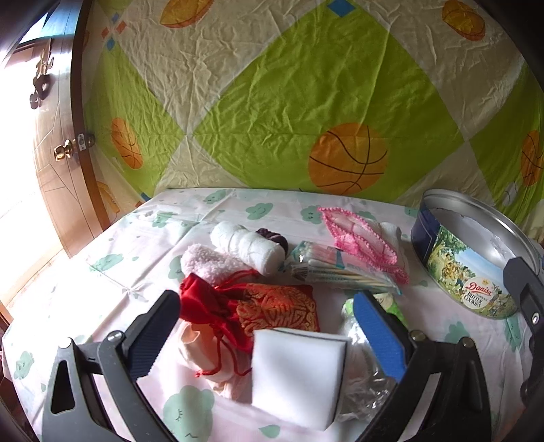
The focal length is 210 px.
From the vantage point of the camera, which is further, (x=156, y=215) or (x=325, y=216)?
(x=156, y=215)

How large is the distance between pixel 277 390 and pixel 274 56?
0.415m

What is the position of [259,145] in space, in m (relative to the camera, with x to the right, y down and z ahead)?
(-0.011, -0.159, 0.358)

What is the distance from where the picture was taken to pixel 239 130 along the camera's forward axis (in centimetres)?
34.9

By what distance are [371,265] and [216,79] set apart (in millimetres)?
386

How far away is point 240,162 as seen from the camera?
1.282 ft

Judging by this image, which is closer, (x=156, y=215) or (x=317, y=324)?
(x=317, y=324)

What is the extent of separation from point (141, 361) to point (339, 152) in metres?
0.372

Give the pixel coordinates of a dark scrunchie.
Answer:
[272, 236]

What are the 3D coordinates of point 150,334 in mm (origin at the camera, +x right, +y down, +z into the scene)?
(-51, 45, 73)

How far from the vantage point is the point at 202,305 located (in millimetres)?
135

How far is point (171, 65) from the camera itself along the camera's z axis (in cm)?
29.0

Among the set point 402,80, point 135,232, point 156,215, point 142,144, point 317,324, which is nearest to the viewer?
point 317,324

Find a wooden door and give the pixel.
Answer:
[61, 170]

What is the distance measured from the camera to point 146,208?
420 mm

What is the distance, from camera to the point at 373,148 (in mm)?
304

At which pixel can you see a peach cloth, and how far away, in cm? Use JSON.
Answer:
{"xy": [201, 354], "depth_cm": 12.0}

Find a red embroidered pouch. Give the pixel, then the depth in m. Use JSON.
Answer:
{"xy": [272, 306], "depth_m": 0.148}

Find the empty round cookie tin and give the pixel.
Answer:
(469, 272)

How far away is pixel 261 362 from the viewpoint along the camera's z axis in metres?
0.106

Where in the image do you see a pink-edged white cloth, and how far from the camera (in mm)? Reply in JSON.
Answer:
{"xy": [364, 234], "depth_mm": 201}

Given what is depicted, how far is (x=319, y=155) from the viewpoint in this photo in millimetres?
340

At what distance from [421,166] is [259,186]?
338 mm
